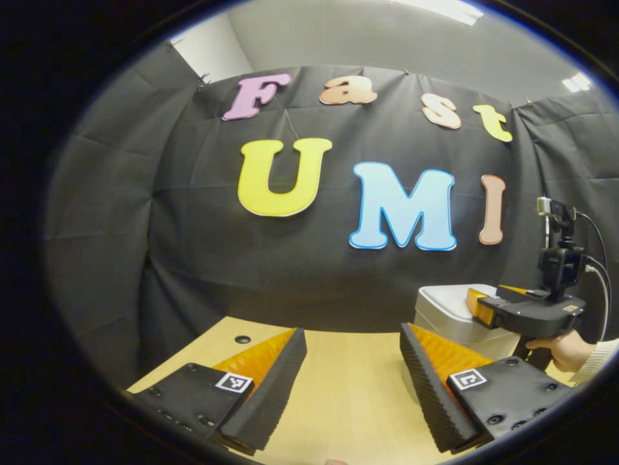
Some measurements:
proximity winner the spot at column 275, row 101 vs the spot at column 433, row 239 = the spot at column 433, row 239
the spot at column 442, row 377 camera range = 5.7 centimetres
the spot at column 472, row 227 depth (from camera) = 67.1 centimetres
distance from camera to the spot at column 374, row 331 = 72.5 centimetres
viewer distance to the spot at column 266, row 90 = 82.3 centimetres
the spot at column 425, row 276 range from camera = 68.8 centimetres
Distance (the spot at column 425, row 276, the spot at column 275, row 101) = 111.3 centimetres
